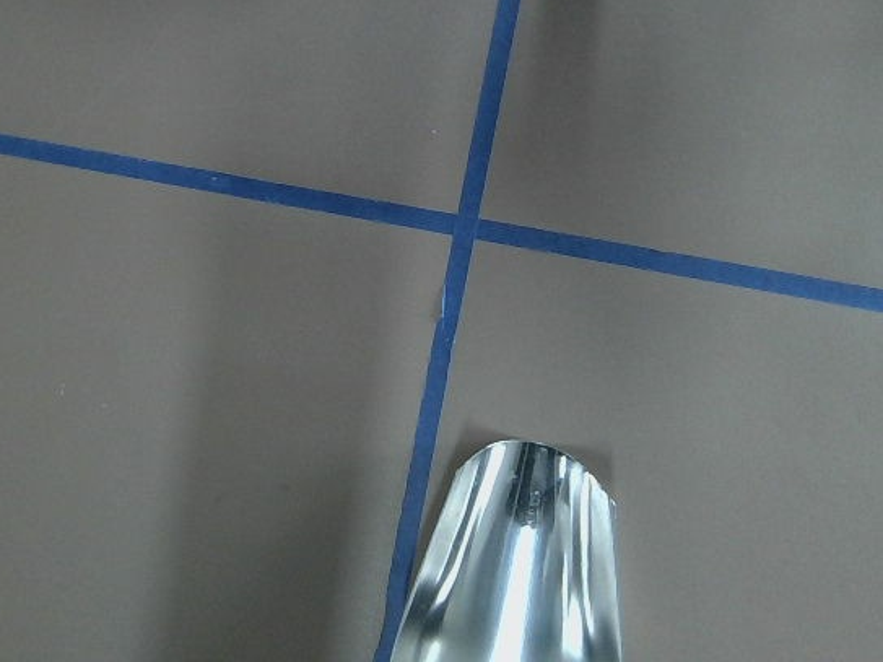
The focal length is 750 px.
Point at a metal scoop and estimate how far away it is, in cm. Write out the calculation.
Pixel: (514, 581)
Endpoints: (426, 551), (613, 551)
Size in the image = 613 - 426 = 187 px
Physical size ≈ 8.3 cm
Distance from the camera = focal length · physical size / size in the image = 750 · 8.3 / 187 = 33.3 cm
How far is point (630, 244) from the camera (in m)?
0.345
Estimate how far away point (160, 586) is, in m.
0.368
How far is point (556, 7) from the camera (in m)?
0.347
